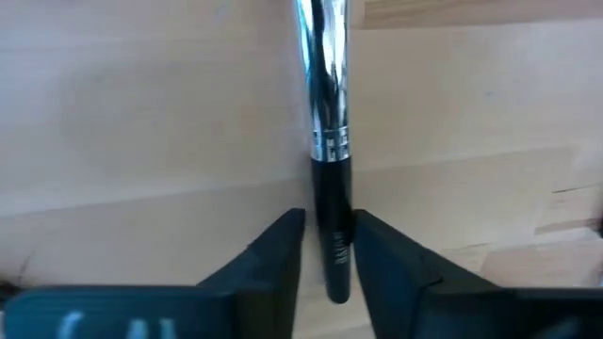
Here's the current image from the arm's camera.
pixel (512, 176) minus pixel (371, 317) depth	3.2 centimeters.
pixel (171, 249) distance from viewpoint	10.5 centimeters.
pixel (23, 99) z distance from camera	7.4 centimeters.
pixel (476, 69) range from camera	9.2 centimeters.
